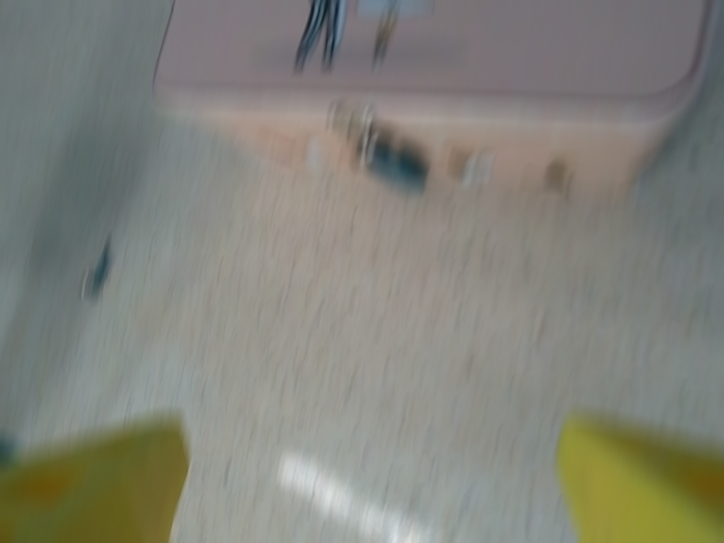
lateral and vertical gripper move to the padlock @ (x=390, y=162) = right by 11 mm, up by 26 mm
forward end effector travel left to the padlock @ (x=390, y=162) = 152 mm
